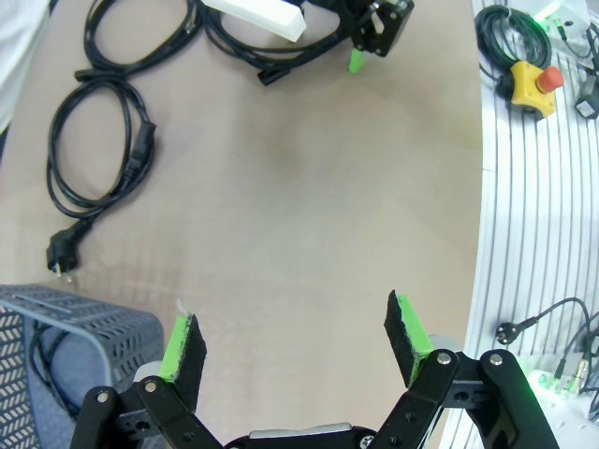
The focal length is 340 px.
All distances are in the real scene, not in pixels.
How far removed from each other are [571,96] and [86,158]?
82.4cm

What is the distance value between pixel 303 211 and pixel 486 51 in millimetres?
461

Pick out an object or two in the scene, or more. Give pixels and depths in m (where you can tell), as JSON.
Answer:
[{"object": "yellow emergency-stop button", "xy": [533, 79], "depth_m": 0.428}, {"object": "black cord", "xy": [46, 368]}]

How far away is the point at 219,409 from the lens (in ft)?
1.017

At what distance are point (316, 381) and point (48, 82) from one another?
490 millimetres

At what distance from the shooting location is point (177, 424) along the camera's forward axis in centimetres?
7.5

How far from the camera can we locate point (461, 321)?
31.6cm

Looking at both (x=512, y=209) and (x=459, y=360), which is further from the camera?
(x=512, y=209)

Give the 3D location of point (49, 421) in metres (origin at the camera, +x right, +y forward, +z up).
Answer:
(-0.331, 0.303, -0.253)

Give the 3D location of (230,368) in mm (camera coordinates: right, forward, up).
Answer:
(-69, 313, -137)

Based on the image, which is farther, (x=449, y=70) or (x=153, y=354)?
(x=449, y=70)

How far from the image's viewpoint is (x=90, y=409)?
77 mm

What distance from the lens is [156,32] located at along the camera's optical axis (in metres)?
0.332

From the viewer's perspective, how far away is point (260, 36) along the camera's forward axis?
332mm

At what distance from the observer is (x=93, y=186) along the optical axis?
0.322m

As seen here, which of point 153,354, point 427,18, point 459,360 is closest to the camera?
point 459,360

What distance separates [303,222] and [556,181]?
482mm

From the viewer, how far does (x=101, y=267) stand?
31.8cm
